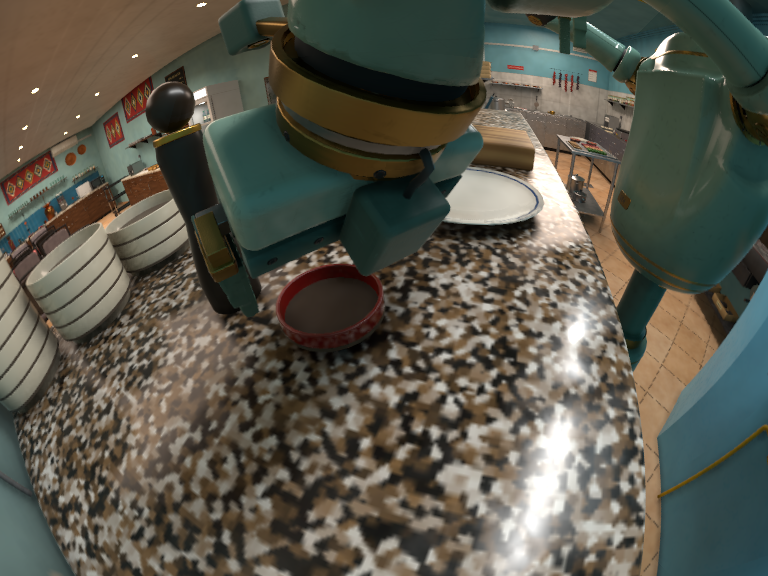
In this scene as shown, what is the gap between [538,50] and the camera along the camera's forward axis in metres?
4.793

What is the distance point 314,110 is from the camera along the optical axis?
64mm

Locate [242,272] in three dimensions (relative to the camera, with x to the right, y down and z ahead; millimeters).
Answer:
(-66, -7, 130)

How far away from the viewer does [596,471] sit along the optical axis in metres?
0.121

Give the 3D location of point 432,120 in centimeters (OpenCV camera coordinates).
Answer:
(1.2, -4.1, 6.6)

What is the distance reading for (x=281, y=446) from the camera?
0.157 metres

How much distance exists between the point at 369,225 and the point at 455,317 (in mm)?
153

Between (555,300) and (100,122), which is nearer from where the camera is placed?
(555,300)

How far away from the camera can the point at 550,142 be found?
18.734ft

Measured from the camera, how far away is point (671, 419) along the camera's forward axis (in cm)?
107.4

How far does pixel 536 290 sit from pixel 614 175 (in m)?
3.407

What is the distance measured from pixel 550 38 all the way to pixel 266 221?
8.254 m

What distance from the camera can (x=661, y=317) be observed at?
5.863ft

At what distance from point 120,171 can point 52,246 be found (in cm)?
490.9

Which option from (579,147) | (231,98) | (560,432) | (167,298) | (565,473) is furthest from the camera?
(231,98)

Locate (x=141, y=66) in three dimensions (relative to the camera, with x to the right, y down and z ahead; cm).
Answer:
(-385.5, -352.1, 271.2)

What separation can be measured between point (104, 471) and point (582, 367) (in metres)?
0.366

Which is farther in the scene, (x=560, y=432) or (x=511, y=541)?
(x=560, y=432)

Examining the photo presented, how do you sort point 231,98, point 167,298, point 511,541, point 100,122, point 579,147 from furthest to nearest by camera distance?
point 100,122, point 231,98, point 579,147, point 167,298, point 511,541

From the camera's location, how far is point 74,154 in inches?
185.60

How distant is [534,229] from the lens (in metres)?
0.331

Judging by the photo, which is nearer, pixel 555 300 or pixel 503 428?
pixel 503 428

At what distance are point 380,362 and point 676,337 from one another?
2.787m
